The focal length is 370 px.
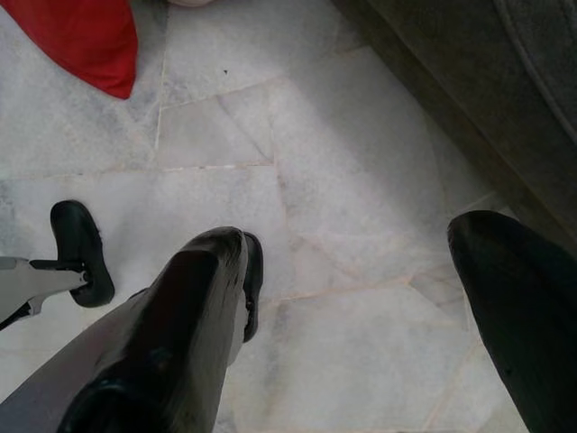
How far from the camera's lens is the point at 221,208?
652 millimetres

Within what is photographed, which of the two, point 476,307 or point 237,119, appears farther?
point 237,119

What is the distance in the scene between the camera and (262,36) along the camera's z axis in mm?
624

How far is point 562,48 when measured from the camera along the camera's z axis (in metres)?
0.27

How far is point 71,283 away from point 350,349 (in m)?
0.49

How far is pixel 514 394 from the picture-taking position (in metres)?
0.07

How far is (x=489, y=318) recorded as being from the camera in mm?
81

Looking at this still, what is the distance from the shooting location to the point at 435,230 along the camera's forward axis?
648mm

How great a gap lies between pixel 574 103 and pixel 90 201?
68.7 cm

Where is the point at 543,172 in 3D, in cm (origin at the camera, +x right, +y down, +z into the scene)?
(26.8, -3.9, 37.9)

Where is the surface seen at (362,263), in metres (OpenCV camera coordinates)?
(0.136, 0.095, 0.652)

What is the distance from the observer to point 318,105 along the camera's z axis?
63.4 centimetres

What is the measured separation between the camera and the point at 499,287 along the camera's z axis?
0.252 ft

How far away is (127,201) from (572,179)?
2.088 ft

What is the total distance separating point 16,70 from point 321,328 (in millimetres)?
696

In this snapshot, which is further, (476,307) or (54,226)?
(54,226)

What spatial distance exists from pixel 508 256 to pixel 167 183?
63.1 centimetres

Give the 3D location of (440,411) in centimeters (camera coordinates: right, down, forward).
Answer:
(28.6, 37.3, 67.4)

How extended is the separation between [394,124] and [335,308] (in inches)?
13.42

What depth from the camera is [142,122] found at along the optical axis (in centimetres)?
63.9

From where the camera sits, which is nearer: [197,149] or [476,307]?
[476,307]
